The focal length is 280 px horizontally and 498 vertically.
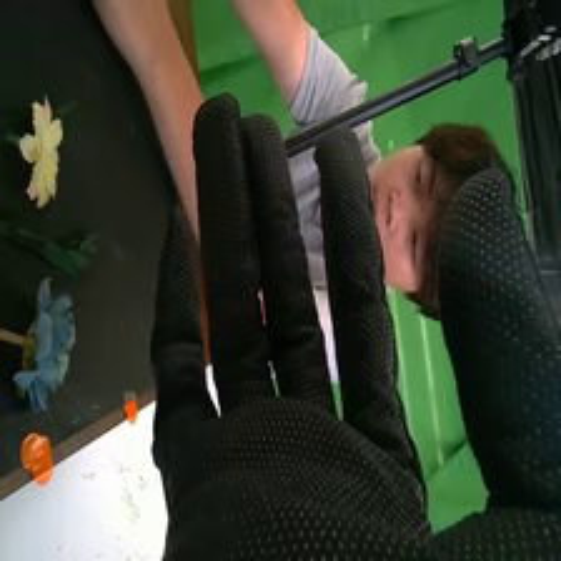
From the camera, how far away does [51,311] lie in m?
0.175

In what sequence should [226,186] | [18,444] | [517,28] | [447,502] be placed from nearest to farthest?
[226,186], [18,444], [517,28], [447,502]

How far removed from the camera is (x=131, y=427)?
255 mm

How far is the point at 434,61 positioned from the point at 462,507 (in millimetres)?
1092

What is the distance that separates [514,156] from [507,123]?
8.8cm

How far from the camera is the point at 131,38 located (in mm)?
294

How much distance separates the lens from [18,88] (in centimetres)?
19.8

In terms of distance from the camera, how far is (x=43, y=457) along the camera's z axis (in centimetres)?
17.8

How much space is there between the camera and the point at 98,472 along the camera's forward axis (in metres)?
0.215

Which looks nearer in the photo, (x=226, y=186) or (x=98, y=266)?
(x=226, y=186)

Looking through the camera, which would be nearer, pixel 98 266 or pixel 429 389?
pixel 98 266

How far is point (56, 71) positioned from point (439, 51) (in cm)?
143.1

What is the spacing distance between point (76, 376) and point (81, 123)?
0.124 meters

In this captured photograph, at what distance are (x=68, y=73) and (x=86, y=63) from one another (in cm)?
2.4

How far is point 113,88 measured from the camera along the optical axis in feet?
0.952

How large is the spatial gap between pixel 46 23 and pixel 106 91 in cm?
5.6

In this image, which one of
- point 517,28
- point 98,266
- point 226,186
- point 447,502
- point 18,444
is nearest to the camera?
point 226,186

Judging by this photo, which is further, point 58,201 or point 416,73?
point 416,73

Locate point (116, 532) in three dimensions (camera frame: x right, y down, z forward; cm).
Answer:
(-13.2, 11.3, 22.2)

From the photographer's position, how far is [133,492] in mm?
246

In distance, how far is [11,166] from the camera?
7.30 inches

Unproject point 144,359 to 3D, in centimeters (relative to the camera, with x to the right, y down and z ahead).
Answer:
(-14.0, 4.6, 28.3)

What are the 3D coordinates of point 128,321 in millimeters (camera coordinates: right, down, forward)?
(-147, 23, 269)
